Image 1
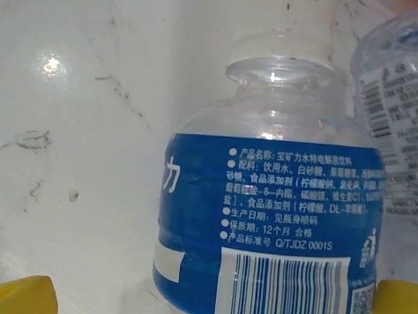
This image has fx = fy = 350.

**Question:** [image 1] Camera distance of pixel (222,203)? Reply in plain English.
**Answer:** The camera sees pixel (222,203) at a depth of 3.1 in.

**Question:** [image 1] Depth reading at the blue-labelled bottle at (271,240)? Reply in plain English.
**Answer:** The depth of the blue-labelled bottle at (271,240) is 3.0 in.

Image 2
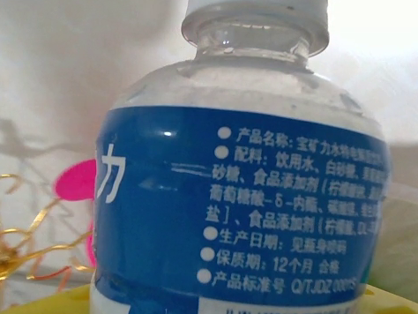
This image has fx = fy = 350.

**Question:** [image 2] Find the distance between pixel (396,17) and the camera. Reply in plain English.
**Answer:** The distance between the camera and pixel (396,17) comes out to 11.4 in.

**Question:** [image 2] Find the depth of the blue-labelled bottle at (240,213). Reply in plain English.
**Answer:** The image puts the blue-labelled bottle at (240,213) at a depth of 2.2 in.

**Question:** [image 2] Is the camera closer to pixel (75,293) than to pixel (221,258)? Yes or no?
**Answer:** No.

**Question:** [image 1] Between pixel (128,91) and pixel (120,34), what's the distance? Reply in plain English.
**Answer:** Going straight from pixel (128,91) to pixel (120,34) covers 0.9 in.

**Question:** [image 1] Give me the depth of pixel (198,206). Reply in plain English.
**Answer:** From the look of it, pixel (198,206) is 3.2 in from the camera.

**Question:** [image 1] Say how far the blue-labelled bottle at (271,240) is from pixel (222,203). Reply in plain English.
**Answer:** From the blue-labelled bottle at (271,240) to pixel (222,203) it is 0.5 in.

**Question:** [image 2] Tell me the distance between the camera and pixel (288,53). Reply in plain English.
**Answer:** Pixel (288,53) appears at a camera distance of 2.9 in.

